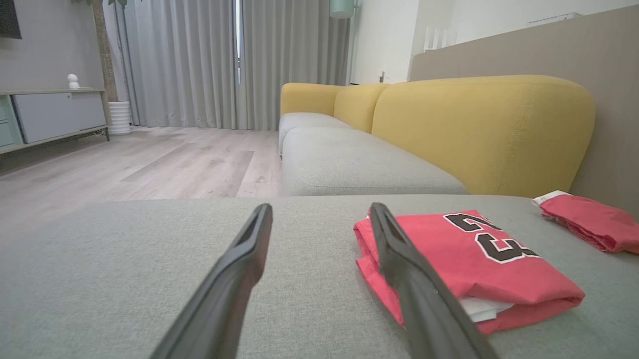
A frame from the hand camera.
Of the spot at (553, 177) and the spot at (496, 269), which is a longer way from the camera? Reply in plain English. Answer: For the spot at (553, 177) versus the spot at (496, 269), the deeper object is the spot at (553, 177).
Of the spot at (189, 196) and the spot at (225, 117), which is a longer way from the camera? Reply in plain English. Answer: For the spot at (189, 196) versus the spot at (225, 117), the deeper object is the spot at (225, 117).
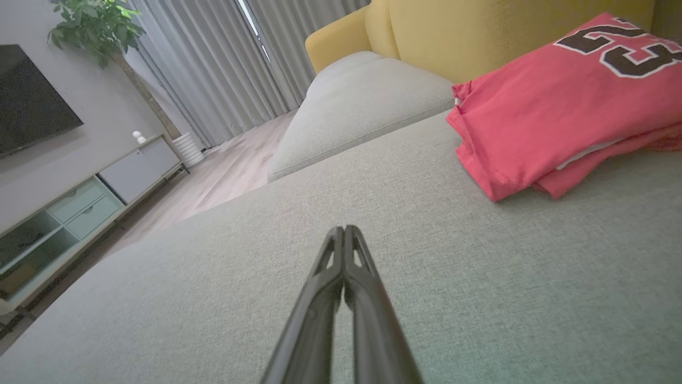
Of the spot at (285, 114) and the spot at (517, 250), which is a longer way from the camera? Reply in plain English. Answer: For the spot at (285, 114) versus the spot at (517, 250), the deeper object is the spot at (285, 114).
Of the spot at (253, 272) and the spot at (152, 149), which is a longer way from the camera? Reply in plain English. Answer: For the spot at (253, 272) versus the spot at (152, 149), the deeper object is the spot at (152, 149).
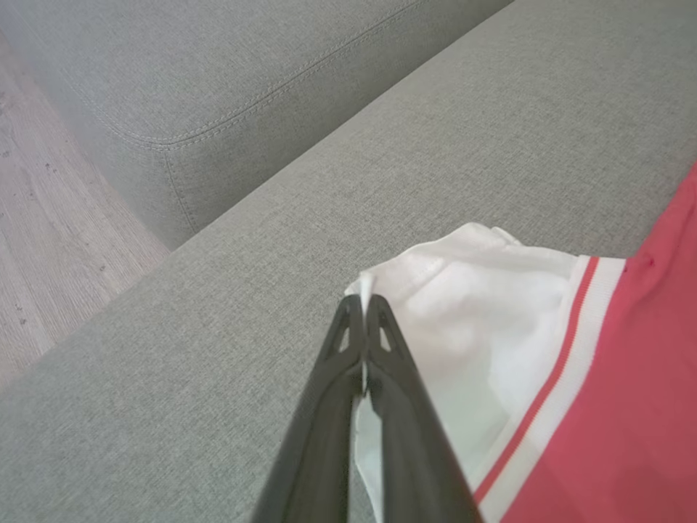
Of the spot at (584, 353) and the spot at (267, 63), which is a longer way from the camera? Reply in plain English. Answer: For the spot at (584, 353) versus the spot at (267, 63), the deeper object is the spot at (267, 63).
Of the spot at (274, 420) and the spot at (333, 119), which is a longer way from the camera? Reply in plain English. Answer: For the spot at (274, 420) versus the spot at (333, 119), the deeper object is the spot at (333, 119).
